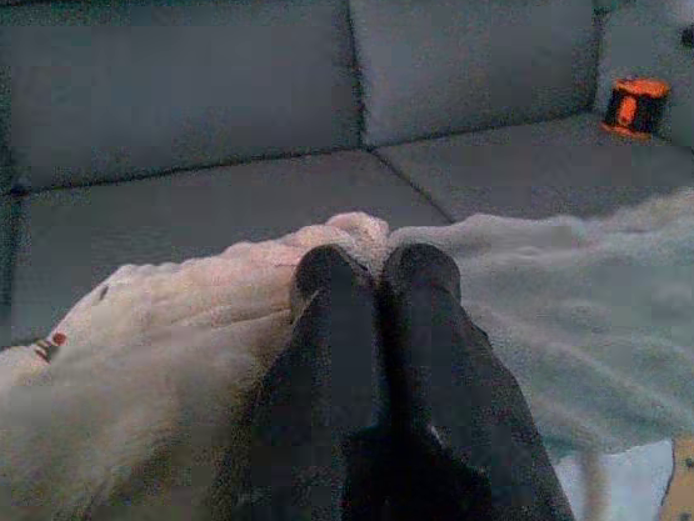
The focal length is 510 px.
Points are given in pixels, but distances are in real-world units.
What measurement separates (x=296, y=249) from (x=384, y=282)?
4.3 cm

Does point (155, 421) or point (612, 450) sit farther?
point (612, 450)

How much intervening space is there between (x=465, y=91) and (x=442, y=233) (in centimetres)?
86.8

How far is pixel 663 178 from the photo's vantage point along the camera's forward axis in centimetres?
86.4

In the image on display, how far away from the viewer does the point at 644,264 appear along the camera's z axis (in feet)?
0.382

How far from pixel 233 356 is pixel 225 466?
0.019 metres

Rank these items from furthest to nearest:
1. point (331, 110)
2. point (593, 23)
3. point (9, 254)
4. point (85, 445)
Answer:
point (593, 23) > point (331, 110) > point (9, 254) > point (85, 445)

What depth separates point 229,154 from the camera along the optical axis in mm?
801

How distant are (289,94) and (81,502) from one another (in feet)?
2.677

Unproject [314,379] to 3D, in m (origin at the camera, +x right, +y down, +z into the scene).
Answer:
(-0.004, 0.014, 0.062)

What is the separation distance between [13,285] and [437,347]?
2.048 ft

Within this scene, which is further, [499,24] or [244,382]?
[499,24]

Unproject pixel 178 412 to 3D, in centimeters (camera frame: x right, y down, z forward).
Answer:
(-2.3, 2.1, 7.1)

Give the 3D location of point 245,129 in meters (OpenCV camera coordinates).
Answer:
(-0.159, -0.207, 0.802)

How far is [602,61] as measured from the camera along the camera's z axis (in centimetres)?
107.3

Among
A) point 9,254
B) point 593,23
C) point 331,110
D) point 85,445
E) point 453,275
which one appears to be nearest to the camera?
point 85,445

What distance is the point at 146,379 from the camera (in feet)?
0.245

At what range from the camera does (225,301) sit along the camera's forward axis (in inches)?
4.41

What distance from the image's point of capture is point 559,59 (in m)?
0.999

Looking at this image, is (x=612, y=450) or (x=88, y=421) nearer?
(x=88, y=421)

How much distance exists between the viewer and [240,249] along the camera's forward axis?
5.52 inches

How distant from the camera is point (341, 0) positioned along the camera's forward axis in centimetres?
84.1

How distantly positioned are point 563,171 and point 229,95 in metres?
0.555
